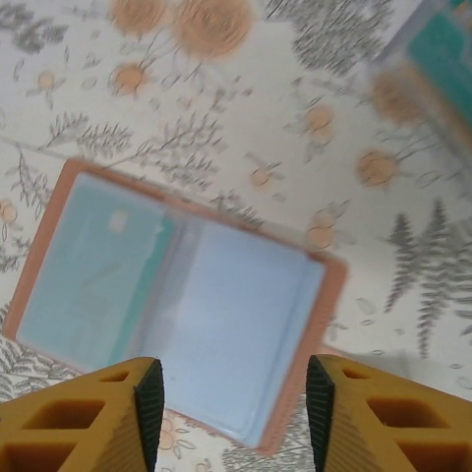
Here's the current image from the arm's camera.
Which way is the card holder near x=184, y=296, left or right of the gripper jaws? left
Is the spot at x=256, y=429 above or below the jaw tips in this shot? below
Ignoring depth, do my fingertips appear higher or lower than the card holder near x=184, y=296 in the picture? lower
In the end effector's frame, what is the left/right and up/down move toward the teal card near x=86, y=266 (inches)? left by 3.1 in; down by 1.4 in
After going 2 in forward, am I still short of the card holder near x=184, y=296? yes
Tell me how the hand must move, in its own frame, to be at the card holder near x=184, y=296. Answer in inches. left by 1.0 in; down by 1.7 in; forward by 3.7 in
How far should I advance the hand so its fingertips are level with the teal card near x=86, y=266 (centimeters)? 11.1 cm
